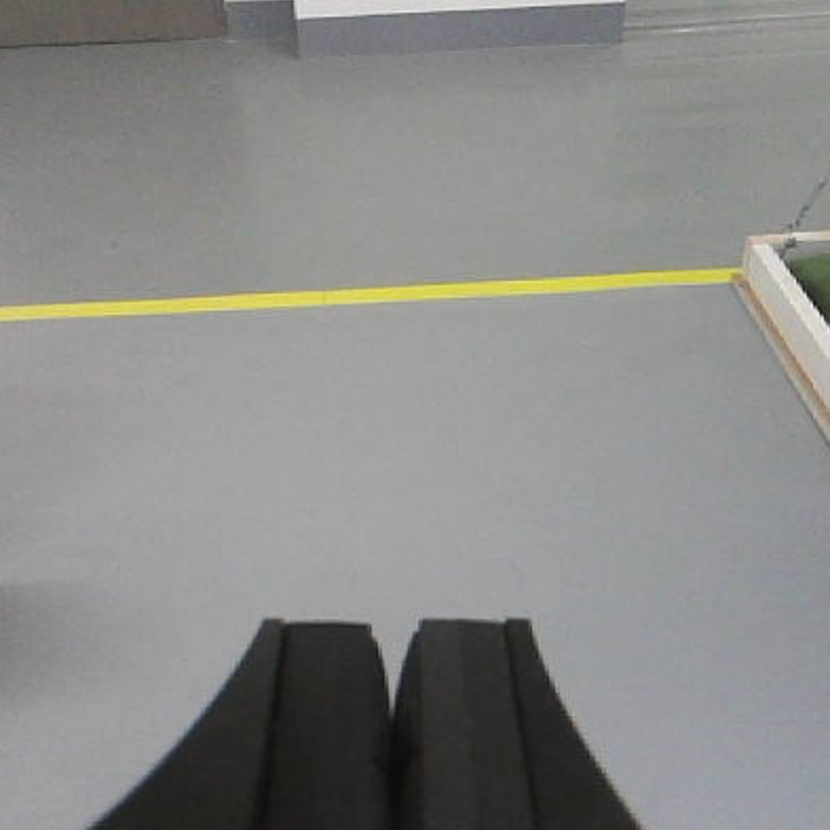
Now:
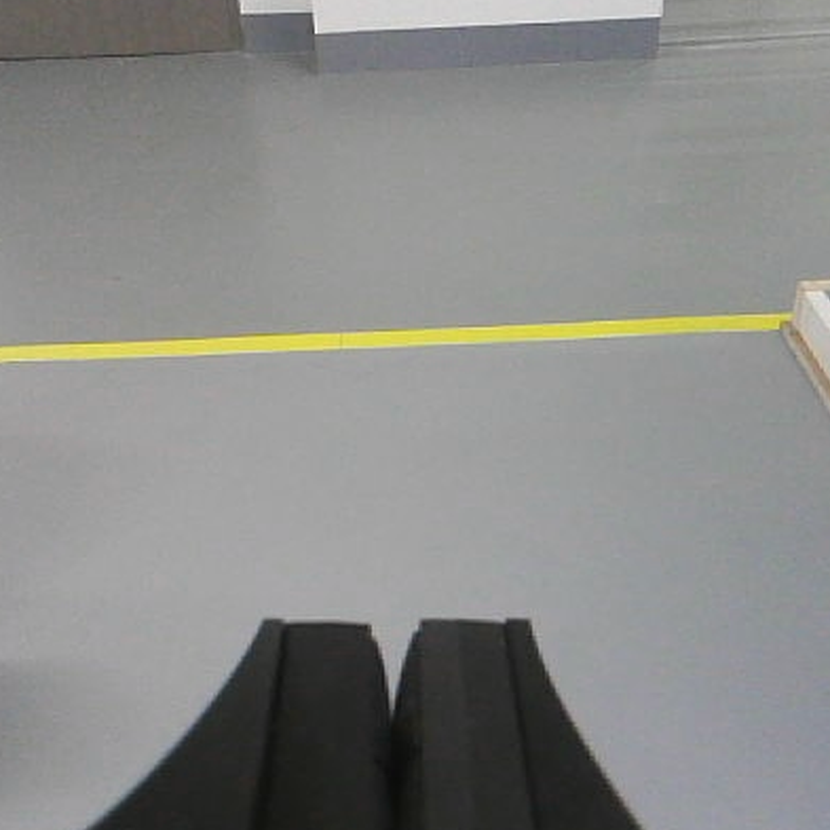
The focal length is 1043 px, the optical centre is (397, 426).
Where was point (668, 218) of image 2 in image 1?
[631, 186]
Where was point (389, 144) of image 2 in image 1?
[368, 122]
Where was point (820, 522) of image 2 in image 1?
[763, 446]
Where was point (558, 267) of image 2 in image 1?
[528, 230]
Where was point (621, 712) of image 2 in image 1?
[581, 606]
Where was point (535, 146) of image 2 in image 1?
[506, 123]
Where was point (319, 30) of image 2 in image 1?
[301, 16]
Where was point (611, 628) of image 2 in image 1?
[573, 537]
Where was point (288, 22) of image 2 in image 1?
[270, 8]
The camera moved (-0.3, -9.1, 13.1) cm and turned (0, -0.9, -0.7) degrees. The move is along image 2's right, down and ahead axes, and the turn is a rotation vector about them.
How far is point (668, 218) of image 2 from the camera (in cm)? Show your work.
Same point in image 1: (631, 186)
Lens distortion: small
Corrected for the turn = (631, 186) rotated by (0, 0.9, 0.7) degrees = (651, 188)
Shift in y = 188 − 218 = -30 px
Pixels from centre = 188 − 426 = -238 px
Depth = (focal length × move down − pixels from centre × move ahead) ÷ shift = (1043 × (-9.1) − (-238) × 13.1) ÷ (-30) = (-9491.3 − (-3117.8)) ÷ (-30) = -6373.5 ÷ (-30) = 212.4 cm
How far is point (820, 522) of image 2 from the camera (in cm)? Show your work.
Same point in image 1: (763, 446)
Lens distortion: small
Corrected for the turn = (763, 446) rotated by (0, 0.9, 0.7) degrees = (781, 451)
Shift in y = 451 − 522 = -71 px
Pixels from centre = 451 − 426 = 25 px
Depth = (focal length × move down − pixels from centre × move ahead) ÷ shift = (1043 × (-9.1) − 25 × 13.1) ÷ (-71) = (-9491.3 − 327.5) ÷ (-71) = -9818.8 ÷ (-71) = 138.3 cm
